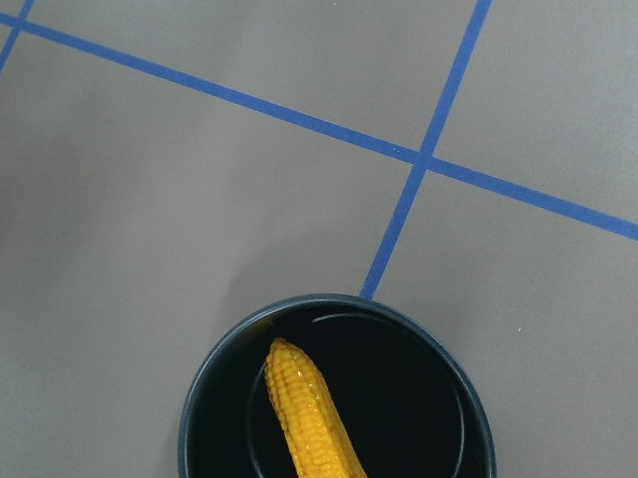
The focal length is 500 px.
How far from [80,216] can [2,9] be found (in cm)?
23.3

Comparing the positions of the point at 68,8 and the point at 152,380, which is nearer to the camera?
the point at 152,380

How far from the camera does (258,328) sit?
31.2 centimetres

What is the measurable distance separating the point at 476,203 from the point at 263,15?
0.757ft

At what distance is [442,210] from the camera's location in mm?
356

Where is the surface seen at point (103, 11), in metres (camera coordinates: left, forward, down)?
(0.195, 0.446, -0.206)

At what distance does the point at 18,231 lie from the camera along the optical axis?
431 mm

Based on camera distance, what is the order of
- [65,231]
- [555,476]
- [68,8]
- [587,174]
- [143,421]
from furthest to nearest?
[68,8], [65,231], [143,421], [587,174], [555,476]

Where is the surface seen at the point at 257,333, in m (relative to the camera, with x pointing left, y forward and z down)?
(0.040, 0.322, 0.061)

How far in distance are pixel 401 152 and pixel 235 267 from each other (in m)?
0.152

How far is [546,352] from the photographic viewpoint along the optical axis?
329mm

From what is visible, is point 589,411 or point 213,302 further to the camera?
point 213,302

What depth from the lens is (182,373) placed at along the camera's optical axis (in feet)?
1.249

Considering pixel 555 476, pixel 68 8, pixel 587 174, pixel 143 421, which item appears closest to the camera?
pixel 555 476

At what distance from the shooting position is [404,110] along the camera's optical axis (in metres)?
0.372

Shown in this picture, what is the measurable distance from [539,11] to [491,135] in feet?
0.323

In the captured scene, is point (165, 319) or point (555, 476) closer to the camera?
point (555, 476)

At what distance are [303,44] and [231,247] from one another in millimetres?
172

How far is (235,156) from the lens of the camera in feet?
1.301

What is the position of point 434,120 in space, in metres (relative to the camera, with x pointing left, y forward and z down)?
(-0.085, 0.366, -0.087)

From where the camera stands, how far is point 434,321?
0.347 meters

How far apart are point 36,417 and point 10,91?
29.2 centimetres

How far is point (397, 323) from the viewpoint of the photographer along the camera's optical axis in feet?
0.890
